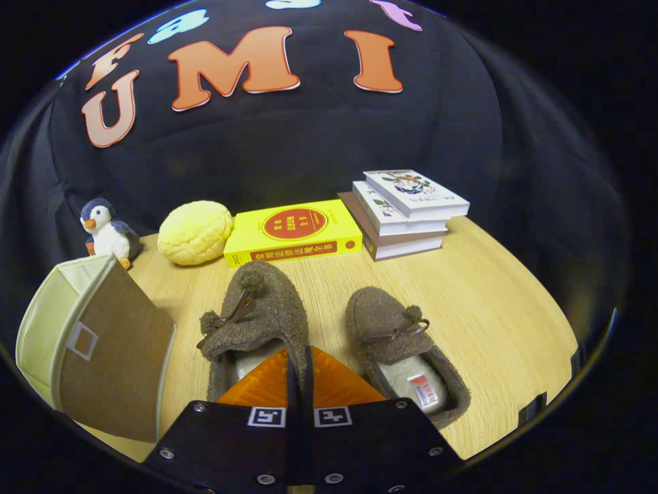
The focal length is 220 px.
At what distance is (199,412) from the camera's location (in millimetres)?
49

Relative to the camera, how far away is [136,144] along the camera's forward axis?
0.429 m

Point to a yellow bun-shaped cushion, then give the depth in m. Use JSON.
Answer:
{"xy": [195, 232], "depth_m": 0.347}

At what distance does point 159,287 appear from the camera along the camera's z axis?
13.34 inches

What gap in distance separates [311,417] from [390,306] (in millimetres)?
186

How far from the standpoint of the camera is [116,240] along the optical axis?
1.206 feet

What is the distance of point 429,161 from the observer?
0.668 m

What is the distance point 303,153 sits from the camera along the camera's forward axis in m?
0.575

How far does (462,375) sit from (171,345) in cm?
38.9

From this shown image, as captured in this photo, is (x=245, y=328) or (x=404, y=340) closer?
(x=245, y=328)

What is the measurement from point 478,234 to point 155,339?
0.663 meters

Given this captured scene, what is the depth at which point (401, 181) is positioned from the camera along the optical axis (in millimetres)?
495

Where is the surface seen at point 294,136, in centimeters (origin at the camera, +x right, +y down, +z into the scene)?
(-8.4, -34.5, 54.1)

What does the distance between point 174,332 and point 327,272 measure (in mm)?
277

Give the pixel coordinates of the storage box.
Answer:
[89, 343]

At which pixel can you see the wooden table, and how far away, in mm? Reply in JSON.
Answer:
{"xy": [473, 302], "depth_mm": 297}

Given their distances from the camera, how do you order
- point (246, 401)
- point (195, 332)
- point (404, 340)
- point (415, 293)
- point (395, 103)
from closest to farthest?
point (246, 401)
point (404, 340)
point (195, 332)
point (415, 293)
point (395, 103)

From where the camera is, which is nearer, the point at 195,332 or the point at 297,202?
the point at 195,332

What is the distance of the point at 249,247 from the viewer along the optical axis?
388mm

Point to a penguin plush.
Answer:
(106, 233)

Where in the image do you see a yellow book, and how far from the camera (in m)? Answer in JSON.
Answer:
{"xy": [295, 232], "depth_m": 0.428}

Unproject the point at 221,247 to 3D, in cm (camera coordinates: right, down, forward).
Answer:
(-20.5, -0.1, 39.8)
